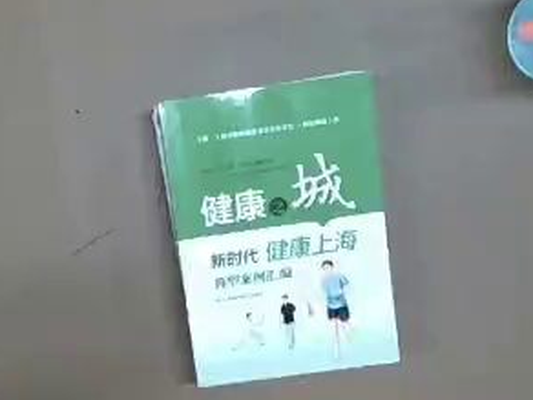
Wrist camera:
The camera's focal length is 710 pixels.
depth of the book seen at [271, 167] Roughly 57.4 centimetres
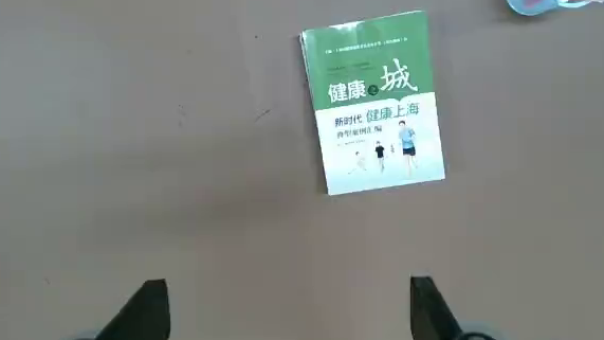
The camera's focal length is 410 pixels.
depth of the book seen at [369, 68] Roughly 57.5 centimetres
